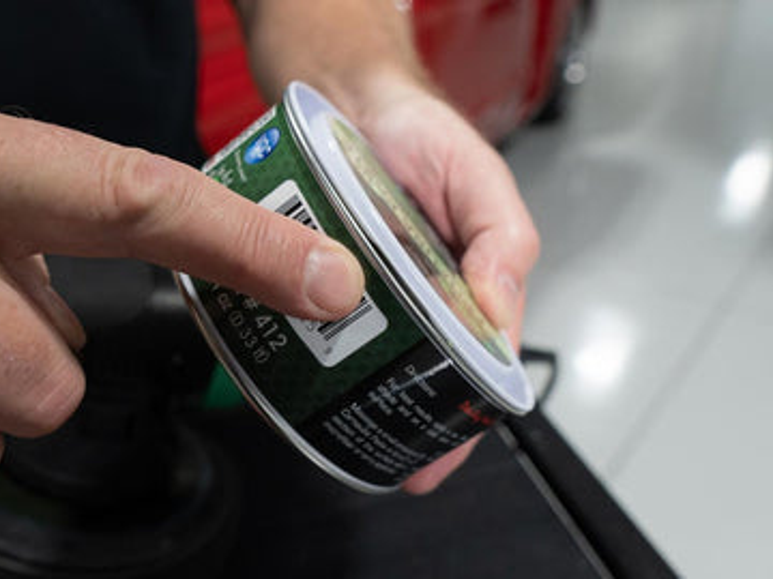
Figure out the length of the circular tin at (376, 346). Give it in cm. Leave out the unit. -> 10.1
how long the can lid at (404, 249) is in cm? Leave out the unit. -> 10.8
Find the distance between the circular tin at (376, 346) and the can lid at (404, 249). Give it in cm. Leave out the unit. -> 2.8
